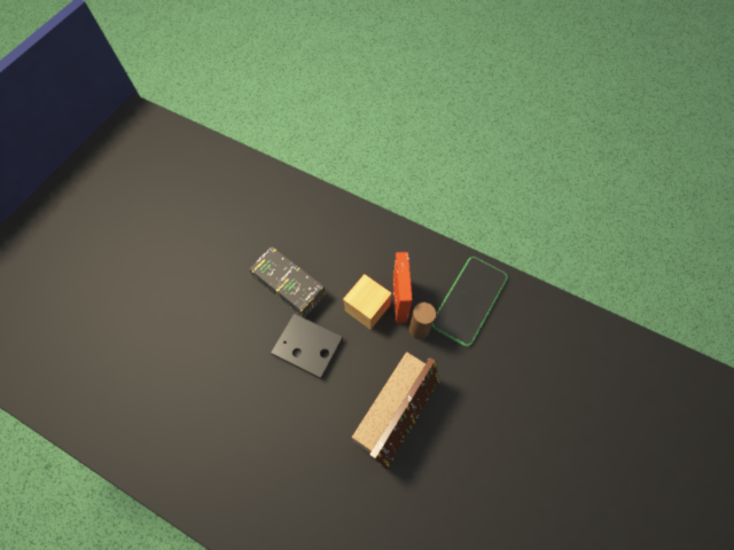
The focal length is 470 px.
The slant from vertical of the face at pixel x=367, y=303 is 90°.
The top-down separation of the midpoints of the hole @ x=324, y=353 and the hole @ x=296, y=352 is 0.042 m.
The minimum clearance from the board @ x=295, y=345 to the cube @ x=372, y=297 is 0.039 m.
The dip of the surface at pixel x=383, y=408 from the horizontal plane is 0°.
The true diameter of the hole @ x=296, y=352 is 0.015 m.
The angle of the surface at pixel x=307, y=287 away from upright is 90°.
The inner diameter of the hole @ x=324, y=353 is 0.015 m.
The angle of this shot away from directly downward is 25°.
